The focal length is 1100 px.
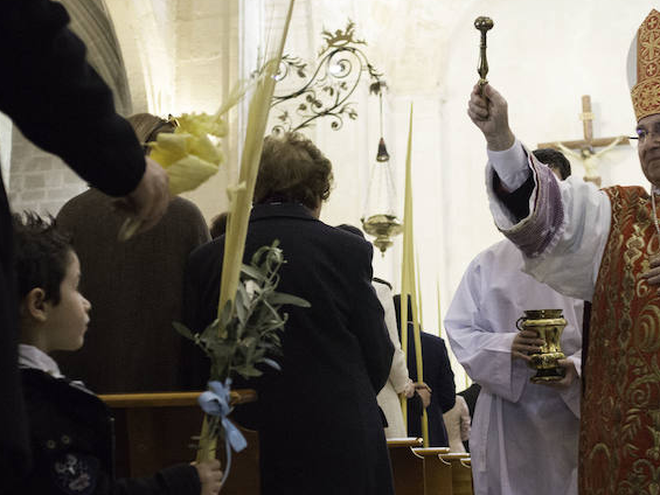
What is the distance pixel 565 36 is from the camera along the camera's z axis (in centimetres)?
1444

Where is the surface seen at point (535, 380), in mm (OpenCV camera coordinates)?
(699, 451, 3714)

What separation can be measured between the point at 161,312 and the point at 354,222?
30.5 feet

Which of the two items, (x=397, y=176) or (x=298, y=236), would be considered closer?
(x=298, y=236)

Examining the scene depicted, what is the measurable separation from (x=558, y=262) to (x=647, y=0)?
462 inches

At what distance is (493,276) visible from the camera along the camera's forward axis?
4.52 metres

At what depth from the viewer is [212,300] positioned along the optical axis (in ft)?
10.7

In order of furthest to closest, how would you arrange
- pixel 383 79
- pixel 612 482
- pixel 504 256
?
pixel 383 79 > pixel 504 256 > pixel 612 482

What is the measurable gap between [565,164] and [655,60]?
108cm

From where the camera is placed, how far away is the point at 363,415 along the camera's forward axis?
3.24 m

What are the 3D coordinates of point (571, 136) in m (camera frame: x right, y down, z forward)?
(3.15, -1.46, 14.22)

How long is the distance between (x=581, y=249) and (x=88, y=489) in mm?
1841

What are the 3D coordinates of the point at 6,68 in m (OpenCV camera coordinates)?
(-0.43, -0.24, 1.50)

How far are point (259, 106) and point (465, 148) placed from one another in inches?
476

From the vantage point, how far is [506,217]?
3346 mm

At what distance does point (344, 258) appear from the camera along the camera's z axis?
3.37 m

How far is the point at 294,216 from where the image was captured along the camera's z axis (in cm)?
344

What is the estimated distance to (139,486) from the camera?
88.8 inches

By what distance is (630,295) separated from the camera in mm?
3215

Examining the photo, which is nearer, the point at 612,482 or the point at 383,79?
the point at 612,482

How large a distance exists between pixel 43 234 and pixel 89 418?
425 millimetres

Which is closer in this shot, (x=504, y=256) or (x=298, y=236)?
(x=298, y=236)

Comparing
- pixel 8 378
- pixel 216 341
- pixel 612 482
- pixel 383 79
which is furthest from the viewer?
pixel 383 79
